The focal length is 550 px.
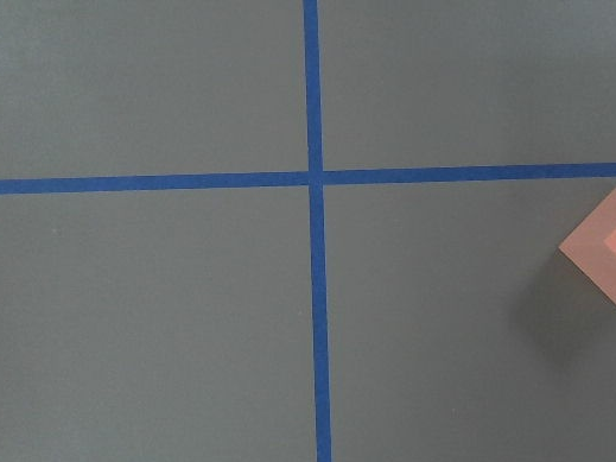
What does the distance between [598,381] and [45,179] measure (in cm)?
40.7

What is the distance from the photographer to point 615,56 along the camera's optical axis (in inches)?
15.15

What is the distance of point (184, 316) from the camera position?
14.97 inches

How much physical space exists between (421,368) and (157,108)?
0.843 feet

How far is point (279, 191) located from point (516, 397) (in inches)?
8.53

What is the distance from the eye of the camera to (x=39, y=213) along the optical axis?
0.386 metres

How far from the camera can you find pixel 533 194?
0.380 m

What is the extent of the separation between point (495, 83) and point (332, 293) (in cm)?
18.7

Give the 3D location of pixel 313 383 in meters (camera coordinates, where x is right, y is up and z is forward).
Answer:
(0.004, -0.104, 0.376)

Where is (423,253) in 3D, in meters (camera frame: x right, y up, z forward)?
(0.080, -0.016, 0.380)

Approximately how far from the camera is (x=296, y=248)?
0.381 metres

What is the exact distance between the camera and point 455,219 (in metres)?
0.380

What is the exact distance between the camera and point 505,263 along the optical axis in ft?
1.241

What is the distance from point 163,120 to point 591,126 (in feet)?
0.985

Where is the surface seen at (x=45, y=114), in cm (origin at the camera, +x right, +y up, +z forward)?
(-18.2, 8.1, 39.0)

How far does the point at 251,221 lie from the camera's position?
1.257 feet

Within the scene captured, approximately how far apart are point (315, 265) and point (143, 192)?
0.129 meters

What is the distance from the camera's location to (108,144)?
388 millimetres
